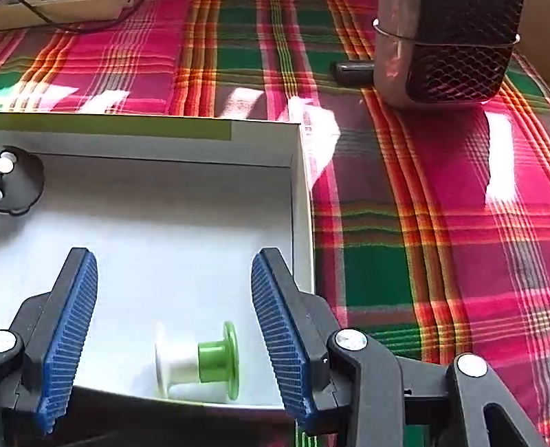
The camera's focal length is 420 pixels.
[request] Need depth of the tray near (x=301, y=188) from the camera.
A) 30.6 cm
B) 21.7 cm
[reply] B) 21.7 cm
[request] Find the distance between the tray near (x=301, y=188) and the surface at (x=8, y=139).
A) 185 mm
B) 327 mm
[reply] A) 185 mm
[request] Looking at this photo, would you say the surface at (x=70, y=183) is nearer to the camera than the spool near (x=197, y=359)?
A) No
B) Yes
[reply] A) No
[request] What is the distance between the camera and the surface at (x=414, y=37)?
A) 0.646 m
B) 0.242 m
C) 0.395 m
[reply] B) 0.242 m
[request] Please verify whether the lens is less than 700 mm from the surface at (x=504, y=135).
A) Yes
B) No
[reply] A) Yes
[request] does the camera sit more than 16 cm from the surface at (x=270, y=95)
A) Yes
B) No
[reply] A) Yes
